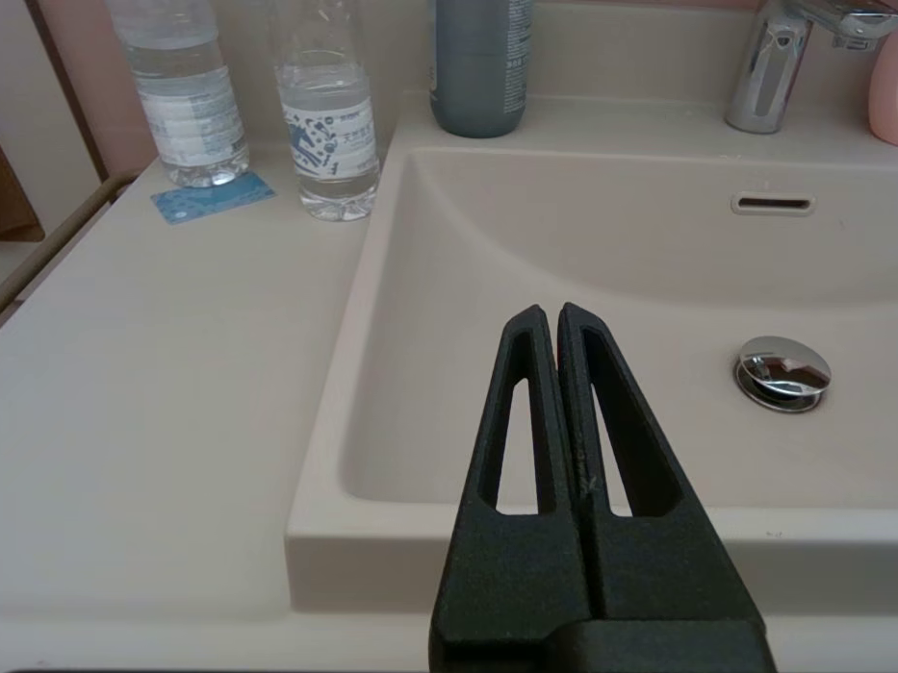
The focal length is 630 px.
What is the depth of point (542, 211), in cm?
48.1
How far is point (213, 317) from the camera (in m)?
0.383
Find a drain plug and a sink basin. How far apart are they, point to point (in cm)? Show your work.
Drain plug: at (784, 376), depth ≈ 45.2 cm
Sink basin: at (831, 203), depth ≈ 48.4 cm
Offset across the image ≈ 14.4 cm
Depth offset = 48.4 - 45.2 = 3.2 cm
Straight-line distance = sqrt(offset across the image^2 + depth offset^2) = sqrt(14.4^2 + 3.2^2) = 14.8 cm
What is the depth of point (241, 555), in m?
0.273
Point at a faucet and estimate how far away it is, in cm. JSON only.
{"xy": [776, 44], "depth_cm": 46.2}
